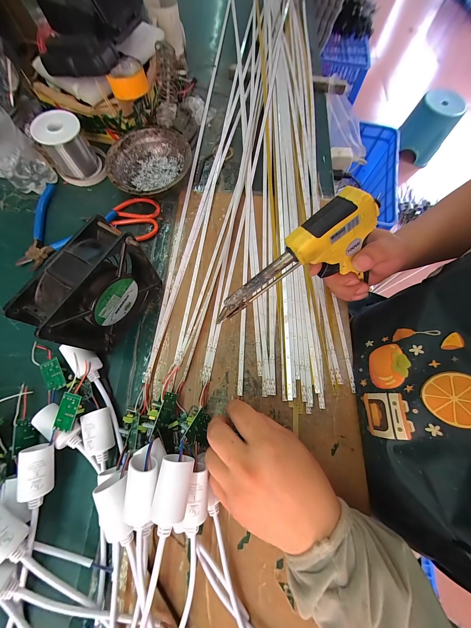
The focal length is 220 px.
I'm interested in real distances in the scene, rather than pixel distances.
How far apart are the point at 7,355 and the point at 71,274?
20.0 cm

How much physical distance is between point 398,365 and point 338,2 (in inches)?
74.82

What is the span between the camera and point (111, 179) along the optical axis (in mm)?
335

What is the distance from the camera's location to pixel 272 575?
8.93 inches

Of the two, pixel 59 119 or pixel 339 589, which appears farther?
pixel 59 119

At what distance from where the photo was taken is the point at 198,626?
8.38 inches

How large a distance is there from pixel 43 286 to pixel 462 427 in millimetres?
373

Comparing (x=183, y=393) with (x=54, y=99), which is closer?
(x=183, y=393)

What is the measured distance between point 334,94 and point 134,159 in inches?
17.11

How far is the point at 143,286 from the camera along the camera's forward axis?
29.8 cm

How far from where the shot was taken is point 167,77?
33.7cm

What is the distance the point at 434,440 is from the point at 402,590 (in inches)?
4.30

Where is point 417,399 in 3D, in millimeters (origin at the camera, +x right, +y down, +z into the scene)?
(170, 80, 210)

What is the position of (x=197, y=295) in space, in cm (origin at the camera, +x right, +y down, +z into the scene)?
(-5.3, -2.6, 31.5)

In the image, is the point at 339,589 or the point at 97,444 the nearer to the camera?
the point at 339,589

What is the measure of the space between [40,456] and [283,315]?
0.304 m

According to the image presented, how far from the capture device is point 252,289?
0.232m

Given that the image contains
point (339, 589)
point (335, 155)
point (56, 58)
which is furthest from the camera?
point (335, 155)

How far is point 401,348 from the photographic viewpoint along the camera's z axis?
0.765 ft

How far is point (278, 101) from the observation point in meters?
0.417

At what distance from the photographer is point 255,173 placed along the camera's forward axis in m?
0.379

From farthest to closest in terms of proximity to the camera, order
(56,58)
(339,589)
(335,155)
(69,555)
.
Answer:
(335,155) → (56,58) → (69,555) → (339,589)

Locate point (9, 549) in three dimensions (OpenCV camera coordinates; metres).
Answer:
(-0.196, 0.205, 0.195)
